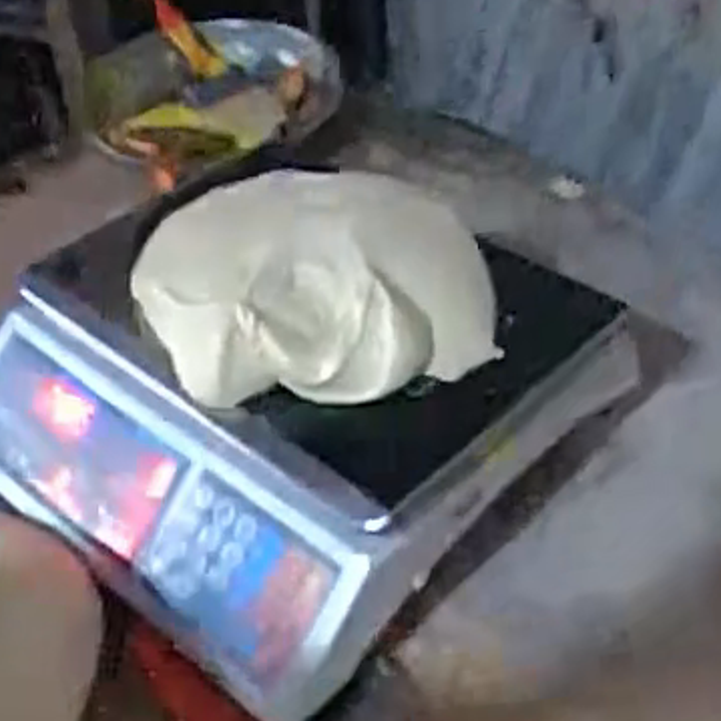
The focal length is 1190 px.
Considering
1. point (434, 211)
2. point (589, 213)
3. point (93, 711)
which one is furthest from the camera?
point (589, 213)

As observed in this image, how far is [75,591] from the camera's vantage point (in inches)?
24.81

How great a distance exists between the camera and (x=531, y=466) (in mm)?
706

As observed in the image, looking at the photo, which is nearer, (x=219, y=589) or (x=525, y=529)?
(x=219, y=589)

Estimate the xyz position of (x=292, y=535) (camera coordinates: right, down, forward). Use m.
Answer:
(-0.036, 0.091, 0.633)

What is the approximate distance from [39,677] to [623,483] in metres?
0.366

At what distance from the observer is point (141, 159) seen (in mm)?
998

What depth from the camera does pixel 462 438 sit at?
0.644 m

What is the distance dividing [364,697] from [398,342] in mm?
189

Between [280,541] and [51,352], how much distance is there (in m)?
0.212

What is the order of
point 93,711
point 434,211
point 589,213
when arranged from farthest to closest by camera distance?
point 589,213 > point 434,211 > point 93,711

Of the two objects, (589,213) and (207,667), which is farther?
(589,213)

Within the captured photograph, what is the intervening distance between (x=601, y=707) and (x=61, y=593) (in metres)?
0.290

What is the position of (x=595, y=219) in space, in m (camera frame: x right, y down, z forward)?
(0.201, -0.121, 1.024)

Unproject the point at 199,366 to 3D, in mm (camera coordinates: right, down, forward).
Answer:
(-92, 3, 683)

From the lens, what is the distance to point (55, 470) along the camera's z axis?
0.738m

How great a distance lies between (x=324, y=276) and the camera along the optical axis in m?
0.663

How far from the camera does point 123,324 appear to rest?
28.38 inches

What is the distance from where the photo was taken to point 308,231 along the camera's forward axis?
0.684 m

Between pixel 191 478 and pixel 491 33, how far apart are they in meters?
1.240

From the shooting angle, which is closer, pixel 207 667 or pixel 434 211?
pixel 207 667

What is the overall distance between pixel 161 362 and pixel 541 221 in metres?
0.425

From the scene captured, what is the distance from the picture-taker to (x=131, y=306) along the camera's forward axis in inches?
28.44
